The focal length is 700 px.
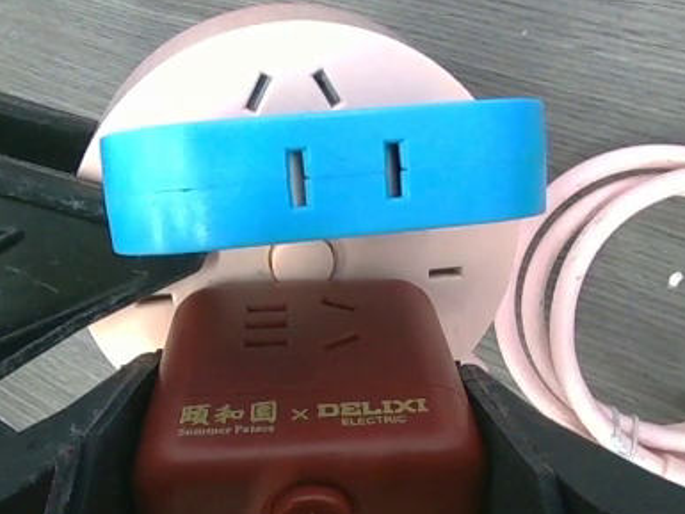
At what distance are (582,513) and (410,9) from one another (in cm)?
21.6

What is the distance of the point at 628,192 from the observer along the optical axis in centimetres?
21.2

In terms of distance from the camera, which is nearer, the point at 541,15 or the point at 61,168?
the point at 61,168

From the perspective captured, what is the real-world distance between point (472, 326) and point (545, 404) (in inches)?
3.33

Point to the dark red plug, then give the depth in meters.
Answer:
(312, 473), 0.102 meters

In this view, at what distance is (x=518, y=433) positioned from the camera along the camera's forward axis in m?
0.103

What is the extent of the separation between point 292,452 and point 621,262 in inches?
6.48

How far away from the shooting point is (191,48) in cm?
13.2

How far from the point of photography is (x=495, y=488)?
11.0cm

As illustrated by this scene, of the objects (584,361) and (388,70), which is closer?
(388,70)

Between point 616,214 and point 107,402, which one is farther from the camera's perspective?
point 616,214

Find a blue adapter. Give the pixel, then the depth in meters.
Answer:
(326, 175), 0.110 meters

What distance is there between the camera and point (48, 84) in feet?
1.098

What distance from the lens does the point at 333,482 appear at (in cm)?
10.3

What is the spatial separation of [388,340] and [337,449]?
0.029 metres

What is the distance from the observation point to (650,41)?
0.224m

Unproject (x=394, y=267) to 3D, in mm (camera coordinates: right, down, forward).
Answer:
(11, 2, 152)

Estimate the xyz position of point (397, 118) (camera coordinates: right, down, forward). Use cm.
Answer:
(0.9, -2.1, 11.0)

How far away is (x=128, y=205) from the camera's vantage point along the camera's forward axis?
0.355 ft
